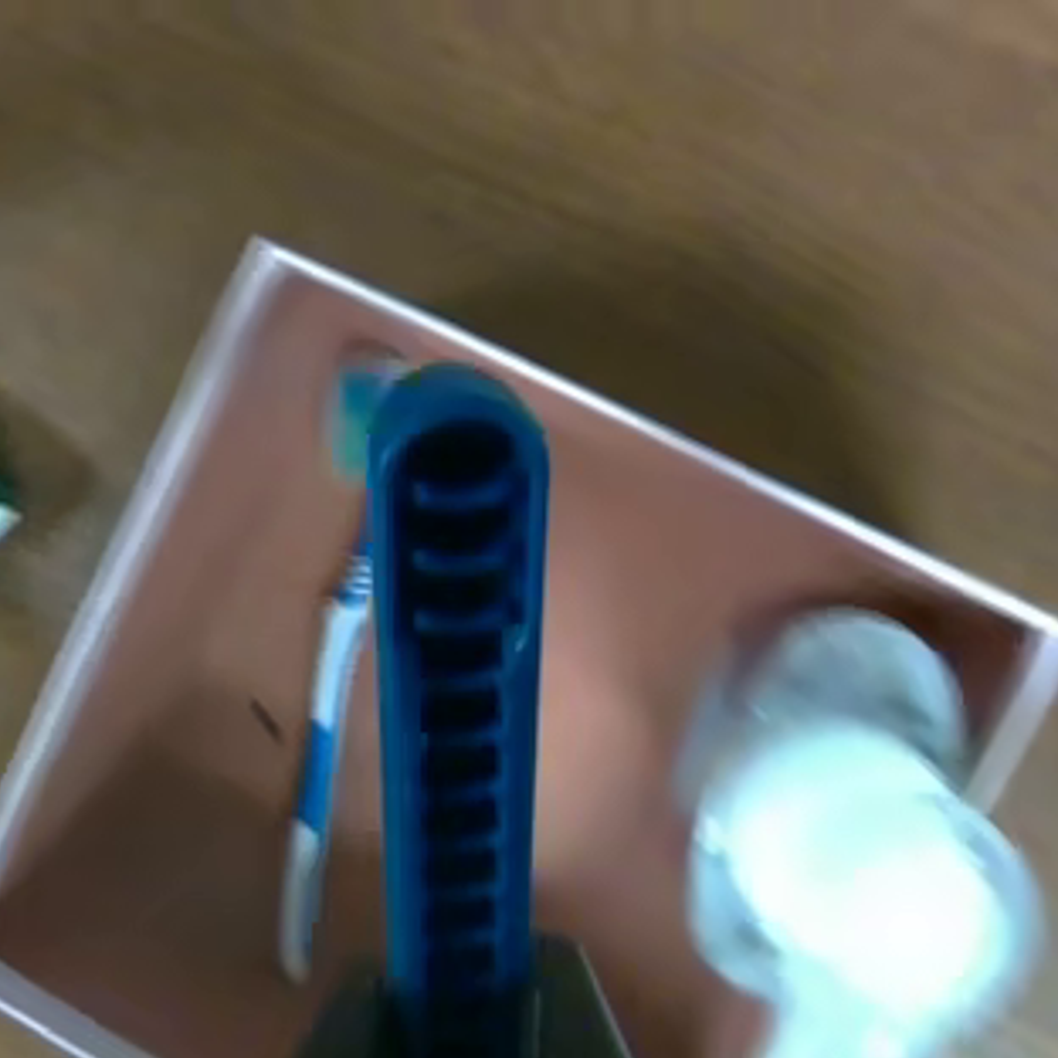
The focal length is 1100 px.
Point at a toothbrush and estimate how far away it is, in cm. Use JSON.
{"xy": [310, 795], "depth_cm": 34.5}
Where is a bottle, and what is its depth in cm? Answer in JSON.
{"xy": [863, 896], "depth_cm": 16.0}
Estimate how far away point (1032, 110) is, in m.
0.306
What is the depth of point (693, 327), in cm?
32.3
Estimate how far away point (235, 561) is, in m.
0.344
